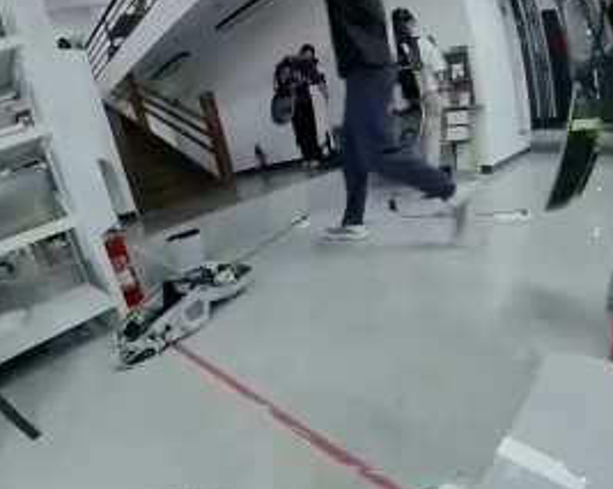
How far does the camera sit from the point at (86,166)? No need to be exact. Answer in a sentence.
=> The point at (86,166) lies at roughly 167 centimeters from the camera.
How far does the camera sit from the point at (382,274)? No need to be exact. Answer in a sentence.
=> The point at (382,274) lies at roughly 161 centimeters from the camera.
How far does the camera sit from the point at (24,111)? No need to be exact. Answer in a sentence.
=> The point at (24,111) lies at roughly 128 centimeters from the camera.
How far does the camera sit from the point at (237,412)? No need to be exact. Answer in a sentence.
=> The point at (237,412) lies at roughly 84 centimeters from the camera.
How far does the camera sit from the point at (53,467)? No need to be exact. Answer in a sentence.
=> The point at (53,467) lies at roughly 65 centimeters from the camera.
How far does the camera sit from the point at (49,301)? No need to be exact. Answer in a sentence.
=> The point at (49,301) lies at roughly 156 centimeters from the camera.
